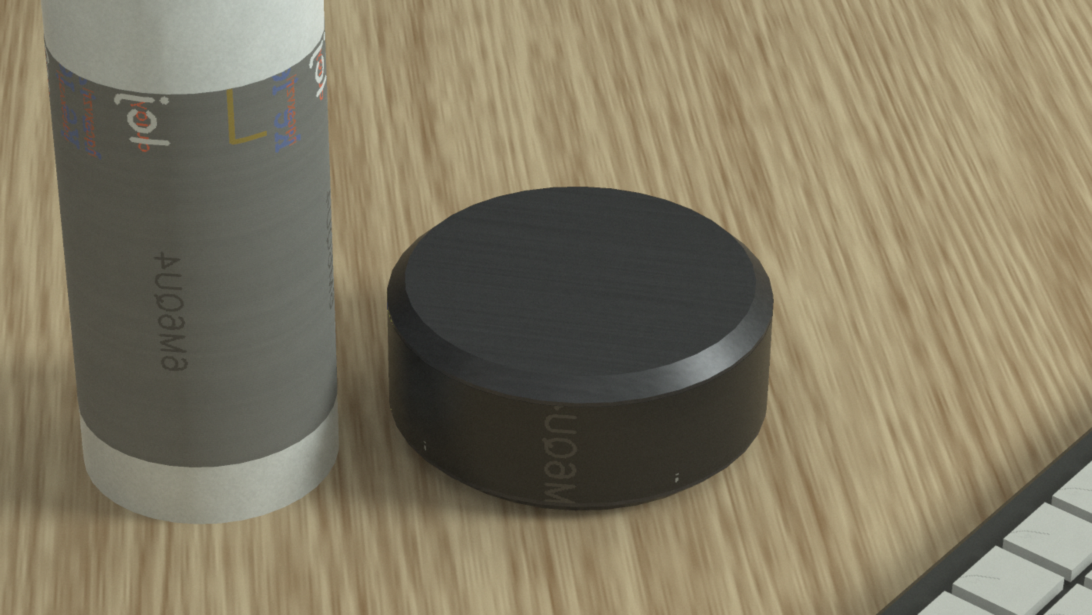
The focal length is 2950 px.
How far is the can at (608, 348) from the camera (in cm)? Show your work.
Actual span: about 8.3 cm
Endpoints: (388, 348), (770, 348)
Apparent span = 770 - 388 = 382 px
Distance from the camera = focal length * actual span / apparent span = 2950 * 8.3 / 382 = 64.1 cm
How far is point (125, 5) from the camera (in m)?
0.562
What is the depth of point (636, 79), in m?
0.794
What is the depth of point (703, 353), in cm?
62.3
